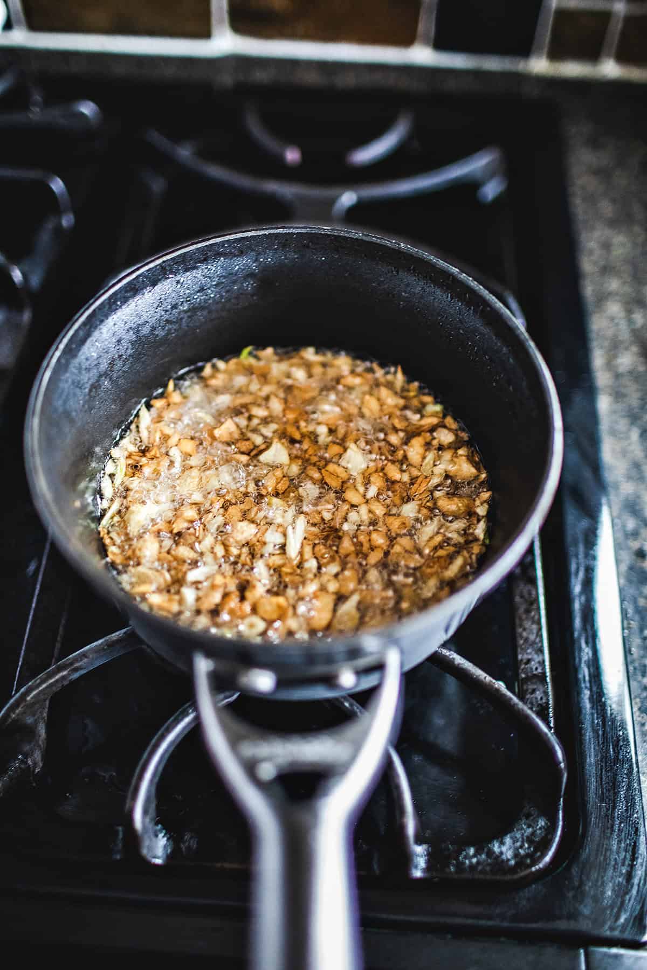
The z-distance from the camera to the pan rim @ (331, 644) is 0.322 m.
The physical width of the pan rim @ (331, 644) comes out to 0.160 m.
